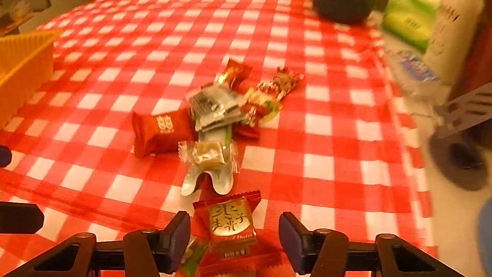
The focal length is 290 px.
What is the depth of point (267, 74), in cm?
35.5
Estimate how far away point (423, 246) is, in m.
0.190
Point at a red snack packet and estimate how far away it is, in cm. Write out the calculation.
Pixel: (160, 133)
Opposite edges: (162, 113), (165, 152)
Size in pixels = √((165 - 162)² + (152 - 113)²) = 39 px
True size ≈ 3.7 cm
Distance = focal length · true size / size in pixels = 290 · 3.7 / 39 = 27.5 cm
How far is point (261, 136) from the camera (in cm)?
28.2
